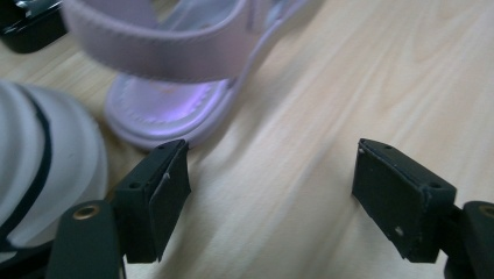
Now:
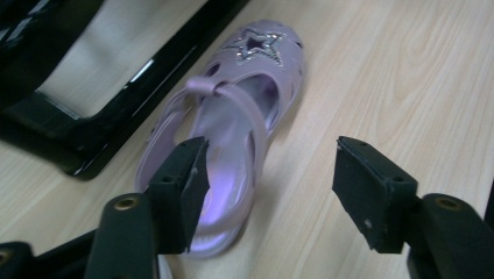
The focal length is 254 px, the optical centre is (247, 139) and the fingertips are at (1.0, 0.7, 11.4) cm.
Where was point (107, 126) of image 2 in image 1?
out of view
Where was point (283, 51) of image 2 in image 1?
out of view
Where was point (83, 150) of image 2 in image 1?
[24, 8]
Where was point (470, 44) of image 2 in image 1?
out of view
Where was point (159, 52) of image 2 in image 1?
out of view
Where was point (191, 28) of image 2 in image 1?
out of view
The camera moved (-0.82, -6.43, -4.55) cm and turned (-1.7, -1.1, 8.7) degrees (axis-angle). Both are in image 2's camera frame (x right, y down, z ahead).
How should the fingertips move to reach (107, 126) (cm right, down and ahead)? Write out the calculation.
In image 1: out of view, so can't triangulate
Depth ≈ 19.1 cm
Right of the camera = (x - centre x) * depth / focal length = (107 - 247) * 19.1 / 254 = -10.5 cm
Down from the camera = (y - centre y) * depth / focal length = (126 - 139) * 19.1 / 254 = -1.0 cm
From the fingertips = (right, down, depth) - fingertips = (-10.5, -1.0, 19.1) - (1.0, 0.7, 11.4) = (-11.5, -1.7, 7.7) cm
If I closed now, would that point be between the fingertips? no
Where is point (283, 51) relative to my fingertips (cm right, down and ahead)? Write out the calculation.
In image 1: out of view, so can't triangulate
Depth ≈ 18.3 cm
Right of the camera = (x - centre x) * depth / focal length = (283 - 247) * 18.3 / 254 = 2.6 cm
Down from the camera = (y - centre y) * depth / focal length = (51 - 139) * 18.3 / 254 = -6.3 cm
From the fingertips = (right, down, depth) - fingertips = (2.6, -6.3, 18.3) - (1.0, 0.7, 11.4) = (1.6, -7.0, 6.9) cm
If I closed now, would that point be between the fingertips? no
